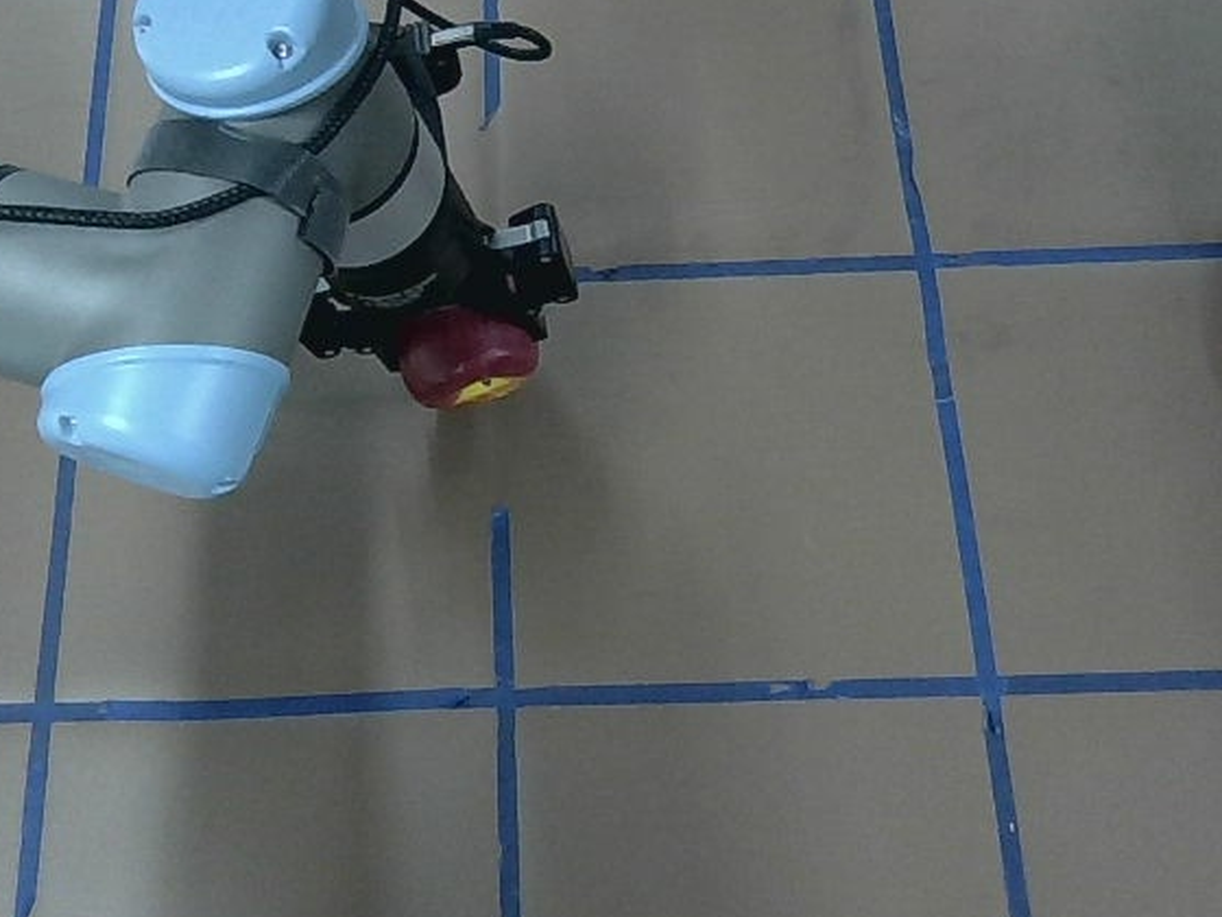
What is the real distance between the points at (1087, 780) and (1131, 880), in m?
0.05
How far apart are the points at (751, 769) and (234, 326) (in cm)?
40.4
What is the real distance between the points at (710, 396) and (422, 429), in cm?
16.1
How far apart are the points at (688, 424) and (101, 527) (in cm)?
32.7
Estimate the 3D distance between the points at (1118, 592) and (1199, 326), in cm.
16.2
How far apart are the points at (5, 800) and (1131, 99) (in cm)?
74.6
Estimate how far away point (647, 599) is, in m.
0.80
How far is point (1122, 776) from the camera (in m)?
0.75
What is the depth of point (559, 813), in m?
0.76
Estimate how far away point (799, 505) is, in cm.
81.8
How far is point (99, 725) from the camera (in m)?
0.79
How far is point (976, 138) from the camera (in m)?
0.90
